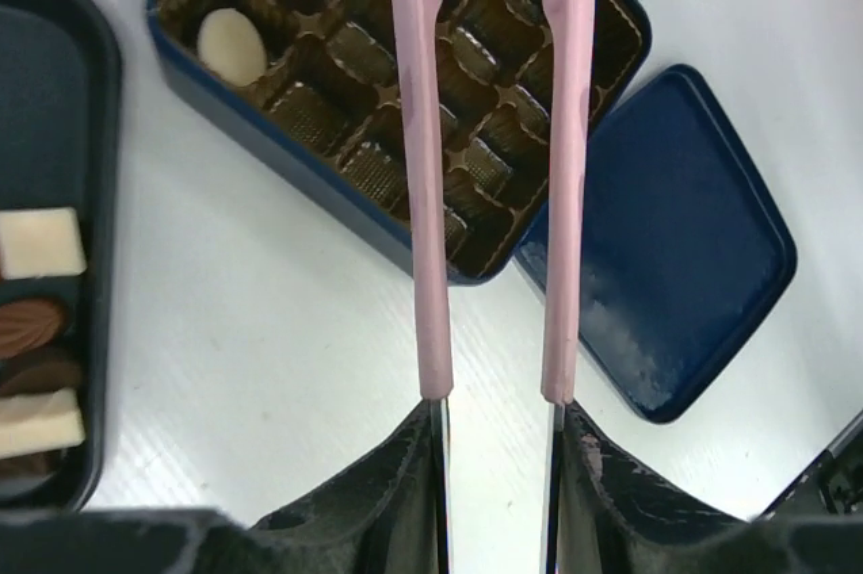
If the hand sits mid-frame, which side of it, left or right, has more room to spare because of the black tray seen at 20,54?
right
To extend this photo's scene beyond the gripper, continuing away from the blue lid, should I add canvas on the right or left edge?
left
